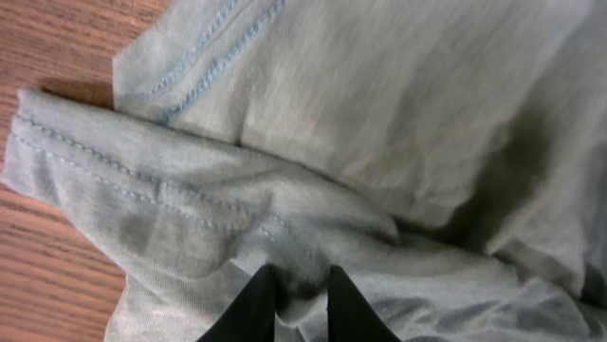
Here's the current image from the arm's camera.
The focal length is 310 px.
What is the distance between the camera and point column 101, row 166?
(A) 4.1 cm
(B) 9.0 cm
(B)

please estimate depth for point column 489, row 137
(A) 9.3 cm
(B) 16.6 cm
(A)

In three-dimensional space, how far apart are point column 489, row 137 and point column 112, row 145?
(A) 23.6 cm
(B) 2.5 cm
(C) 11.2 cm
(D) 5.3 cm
(C)

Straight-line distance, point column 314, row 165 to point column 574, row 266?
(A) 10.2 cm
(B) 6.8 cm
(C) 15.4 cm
(A)

